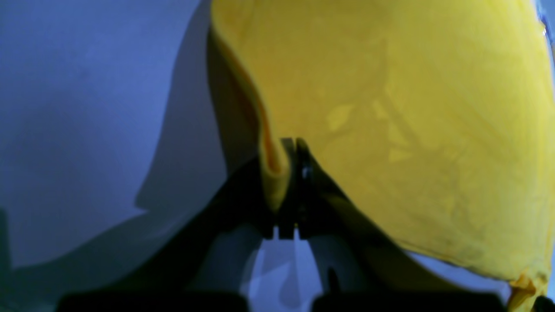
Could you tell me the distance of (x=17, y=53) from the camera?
75 millimetres

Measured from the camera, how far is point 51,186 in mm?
78

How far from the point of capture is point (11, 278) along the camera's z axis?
0.07 metres
